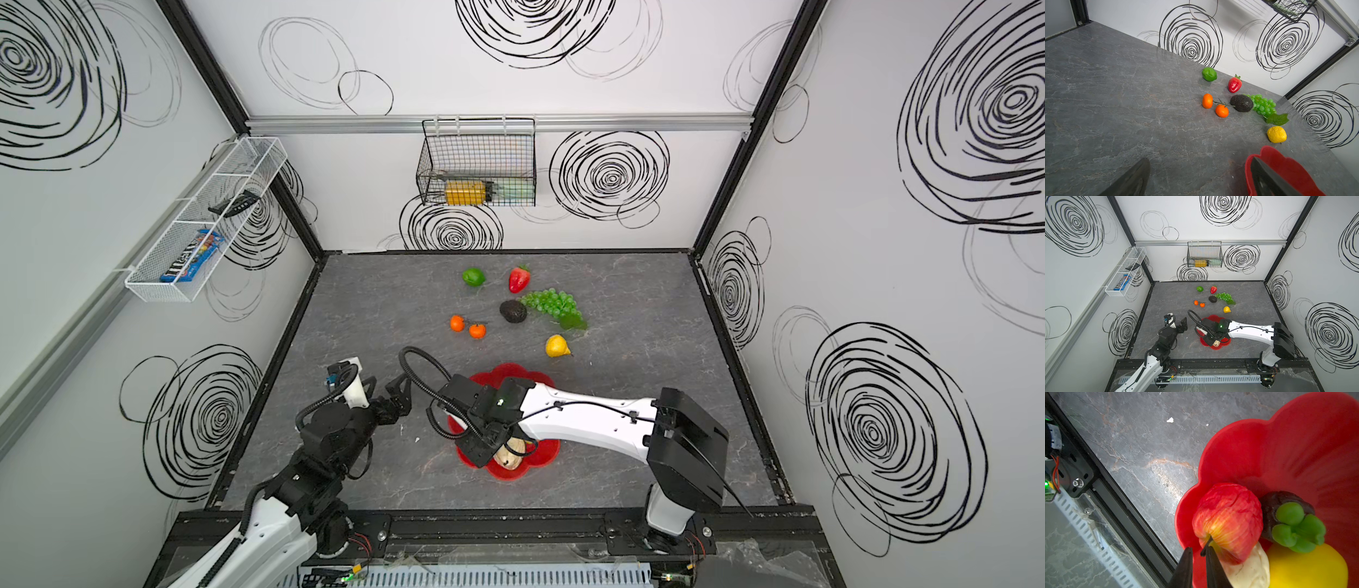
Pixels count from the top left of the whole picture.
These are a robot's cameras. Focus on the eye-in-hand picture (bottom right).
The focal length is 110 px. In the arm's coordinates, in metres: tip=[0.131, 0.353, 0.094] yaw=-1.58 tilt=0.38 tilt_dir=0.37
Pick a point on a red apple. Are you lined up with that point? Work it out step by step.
Red apple: pixel (1228, 521)
Going straight down, the gripper lands at: (1204, 516)
Error right in the picture ~ 0.025 m
Error up in the picture ~ 0.028 m (measured parallel to the ground, though from here the point appears below the landing spot)
Picture right, in the arm's axes = (cos(yaw), sin(yaw)) = (cos(-1.58), sin(-1.58)) = (-0.009, -1.000)
Picture up, in the arm's axes = (-sin(yaw), cos(yaw)) = (1.000, -0.009)
Move = error right * picture right + error up * picture up = 0.025 * (-0.009, -1.000) + 0.028 * (1.000, -0.009) = (0.028, -0.025) m
Goal = tip + move = (0.131, 0.353) + (0.028, -0.025) = (0.159, 0.328) m
Length of the move = sqrt(0.028**2 + (-0.025)**2) = 0.038 m
Lined up (within 0.02 m)? 0.038 >= 0.02, so no
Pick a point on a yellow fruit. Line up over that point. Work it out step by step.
Yellow fruit: pixel (1308, 568)
Going straight down, the gripper lands at: (1204, 516)
Error right in the picture ~ 0.110 m
Error up in the picture ~ -0.028 m
Picture right, in the arm's axes = (cos(yaw), sin(yaw)) = (cos(-1.58), sin(-1.58)) = (-0.009, -1.000)
Picture up, in the arm's axes = (-sin(yaw), cos(yaw)) = (1.000, -0.009)
Move = error right * picture right + error up * picture up = 0.110 * (-0.009, -1.000) + (-0.028) * (1.000, -0.009) = (-0.029, -0.110) m
Goal = tip + move = (0.131, 0.353) + (-0.029, -0.110) = (0.102, 0.243) m
Length of the move = sqrt((-0.029)**2 + (-0.110)**2) = 0.114 m
Already lined up (within 0.02 m)? 0.114 >= 0.02, so no
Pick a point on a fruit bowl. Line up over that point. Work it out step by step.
Fruit bowl: pixel (1232, 442)
Going straight down, the gripper lands at: (1204, 516)
Error right in the picture ~ 0.032 m
Error up in the picture ~ 0.094 m
Picture right, in the arm's axes = (cos(yaw), sin(yaw)) = (cos(-1.58), sin(-1.58)) = (-0.009, -1.000)
Picture up, in the arm's axes = (-sin(yaw), cos(yaw)) = (1.000, -0.009)
Move = error right * picture right + error up * picture up = 0.032 * (-0.009, -1.000) + 0.094 * (1.000, -0.009) = (0.094, -0.033) m
Goal = tip + move = (0.131, 0.353) + (0.094, -0.033) = (0.225, 0.320) m
Length of the move = sqrt(0.094**2 + (-0.033)**2) = 0.100 m
Already lined up (within 0.02 m)? 0.100 >= 0.02, so no
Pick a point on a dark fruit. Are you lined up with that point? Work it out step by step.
Dark fruit: pixel (1270, 500)
Going straight down, the gripper lands at: (1204, 516)
Error right in the picture ~ 0.076 m
Error up in the picture ~ 0.035 m
Picture right, in the arm's axes = (cos(yaw), sin(yaw)) = (cos(-1.58), sin(-1.58)) = (-0.009, -1.000)
Picture up, in the arm's axes = (-sin(yaw), cos(yaw)) = (1.000, -0.009)
Move = error right * picture right + error up * picture up = 0.076 * (-0.009, -1.000) + 0.035 * (1.000, -0.009) = (0.034, -0.076) m
Goal = tip + move = (0.131, 0.353) + (0.034, -0.076) = (0.165, 0.277) m
Length of the move = sqrt(0.034**2 + (-0.076)**2) = 0.083 m
Lined up (within 0.02 m)? 0.083 >= 0.02, so no
